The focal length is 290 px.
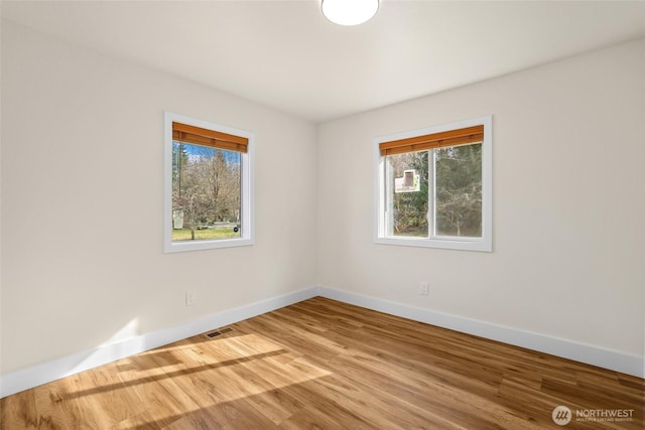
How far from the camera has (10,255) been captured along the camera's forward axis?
195cm

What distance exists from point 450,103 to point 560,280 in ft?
6.34

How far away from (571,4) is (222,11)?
7.19ft

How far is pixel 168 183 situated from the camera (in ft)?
8.85

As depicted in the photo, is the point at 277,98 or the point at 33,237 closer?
the point at 33,237

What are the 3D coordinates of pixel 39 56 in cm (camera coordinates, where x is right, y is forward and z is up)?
(-201, 206, 112)

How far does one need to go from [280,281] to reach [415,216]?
6.15 feet

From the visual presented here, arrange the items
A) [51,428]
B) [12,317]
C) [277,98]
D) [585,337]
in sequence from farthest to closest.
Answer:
[277,98], [585,337], [12,317], [51,428]

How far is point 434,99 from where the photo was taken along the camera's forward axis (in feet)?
10.3

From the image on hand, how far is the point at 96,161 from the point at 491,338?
149 inches

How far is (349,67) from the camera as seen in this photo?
102 inches

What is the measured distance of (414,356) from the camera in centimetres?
245

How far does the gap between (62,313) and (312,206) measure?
9.33ft

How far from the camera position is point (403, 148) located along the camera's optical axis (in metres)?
3.40

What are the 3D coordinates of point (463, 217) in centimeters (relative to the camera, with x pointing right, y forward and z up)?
(149, 308, -2)

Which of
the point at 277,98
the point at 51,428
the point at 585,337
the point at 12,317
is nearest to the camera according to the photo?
the point at 51,428

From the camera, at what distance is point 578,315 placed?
2375 millimetres

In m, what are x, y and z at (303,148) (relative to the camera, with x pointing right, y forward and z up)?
(-0.26, 4.06, 0.93)

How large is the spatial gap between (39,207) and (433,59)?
3218mm

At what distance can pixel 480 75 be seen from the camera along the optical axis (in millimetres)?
2693

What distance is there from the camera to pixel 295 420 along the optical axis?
1708 mm

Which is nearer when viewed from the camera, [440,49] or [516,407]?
[516,407]

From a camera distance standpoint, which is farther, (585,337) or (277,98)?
(277,98)
